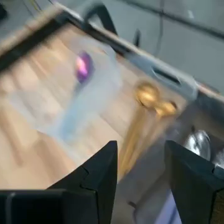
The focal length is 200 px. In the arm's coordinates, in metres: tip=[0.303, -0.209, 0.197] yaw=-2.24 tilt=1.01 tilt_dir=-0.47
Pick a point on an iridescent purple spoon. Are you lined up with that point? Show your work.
Iridescent purple spoon: pixel (83, 63)
Spot straight below the gripper: (179, 214)
Gap right in the image ~ -0.152 m
Gap up in the image ~ 0.293 m
Image right, in the arm's axes = (cos(yaw), sin(yaw)) = (cos(-2.24), sin(-2.24)) = (-0.620, -0.784)
Image up, in the arm's axes = (-sin(yaw), cos(yaw)) = (0.784, -0.620)
Move = gap right * image right + gap up * image up = -0.152 * (-0.620, -0.784) + 0.293 * (0.784, -0.620) = (0.324, -0.062) m
Target = tip + move = (0.303, -0.209) + (0.324, -0.062) = (0.627, -0.271) m
Length of the move = sqrt(0.324**2 + (-0.062)**2) = 0.330 m
Lined up (within 0.02 m)? 0.330 >= 0.02, so no
